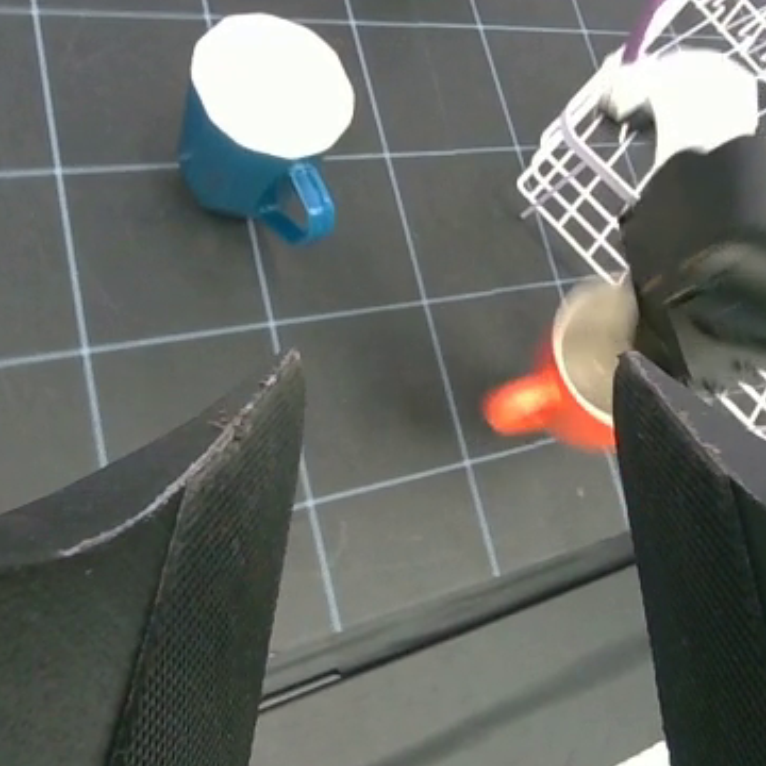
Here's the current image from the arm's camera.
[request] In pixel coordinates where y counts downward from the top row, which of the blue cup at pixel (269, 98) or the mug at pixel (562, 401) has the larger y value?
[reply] The mug.
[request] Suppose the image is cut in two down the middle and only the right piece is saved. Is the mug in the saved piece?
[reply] Yes.
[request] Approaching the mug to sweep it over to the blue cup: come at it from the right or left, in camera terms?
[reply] Right.
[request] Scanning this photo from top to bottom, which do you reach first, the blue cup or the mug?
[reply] The blue cup.
